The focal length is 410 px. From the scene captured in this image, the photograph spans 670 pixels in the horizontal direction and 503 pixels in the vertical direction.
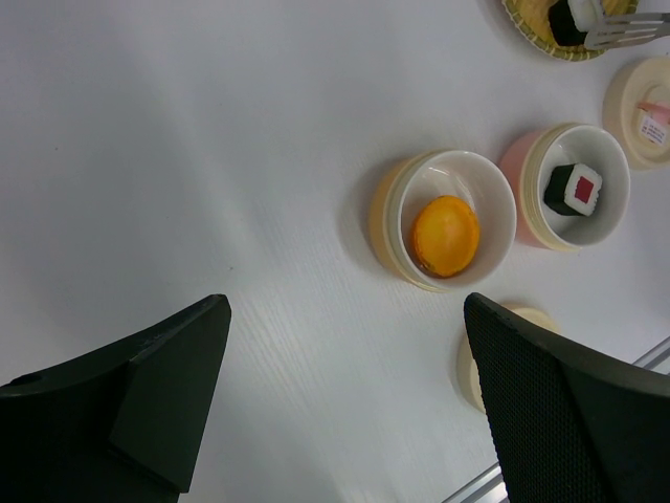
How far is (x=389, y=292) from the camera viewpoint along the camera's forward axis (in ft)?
1.19

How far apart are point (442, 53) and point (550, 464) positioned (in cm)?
35.3

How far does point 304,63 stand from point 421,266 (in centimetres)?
18.7

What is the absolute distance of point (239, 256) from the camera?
317mm

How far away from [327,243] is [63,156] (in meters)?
0.20

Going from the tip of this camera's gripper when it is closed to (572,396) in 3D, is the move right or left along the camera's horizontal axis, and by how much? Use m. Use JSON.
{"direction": "right", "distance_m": 0.044}

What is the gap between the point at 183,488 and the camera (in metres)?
0.11

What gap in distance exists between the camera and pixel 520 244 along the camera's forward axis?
15.92 inches

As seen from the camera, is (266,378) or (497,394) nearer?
(497,394)

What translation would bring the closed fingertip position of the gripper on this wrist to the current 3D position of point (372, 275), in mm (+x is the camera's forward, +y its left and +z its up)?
(206, -27, -1)

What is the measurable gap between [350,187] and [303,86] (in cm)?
8.7

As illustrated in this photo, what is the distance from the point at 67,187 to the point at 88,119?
0.157 ft

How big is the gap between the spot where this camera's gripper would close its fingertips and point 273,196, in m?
0.19

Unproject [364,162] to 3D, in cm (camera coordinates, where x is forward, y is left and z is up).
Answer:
(34.4, -2.1, 7.5)

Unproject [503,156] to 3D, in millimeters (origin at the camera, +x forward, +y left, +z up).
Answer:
(386, -154, 90)

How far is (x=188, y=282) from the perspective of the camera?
307mm

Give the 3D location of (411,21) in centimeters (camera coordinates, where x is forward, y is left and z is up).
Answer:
(34.7, -6.1, 19.7)

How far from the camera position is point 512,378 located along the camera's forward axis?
0.347 ft

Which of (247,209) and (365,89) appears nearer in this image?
(247,209)

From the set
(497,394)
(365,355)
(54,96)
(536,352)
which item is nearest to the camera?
(536,352)

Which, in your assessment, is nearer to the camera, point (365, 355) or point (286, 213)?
point (286, 213)

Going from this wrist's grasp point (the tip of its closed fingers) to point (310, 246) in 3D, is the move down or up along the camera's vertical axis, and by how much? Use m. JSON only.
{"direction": "up", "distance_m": 0.023}

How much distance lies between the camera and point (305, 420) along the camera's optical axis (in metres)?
0.35

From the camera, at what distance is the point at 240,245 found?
1.039 feet

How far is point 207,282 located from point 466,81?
0.29 meters

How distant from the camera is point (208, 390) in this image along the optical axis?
13.0cm

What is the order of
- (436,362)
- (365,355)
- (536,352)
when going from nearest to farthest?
(536,352) < (365,355) < (436,362)
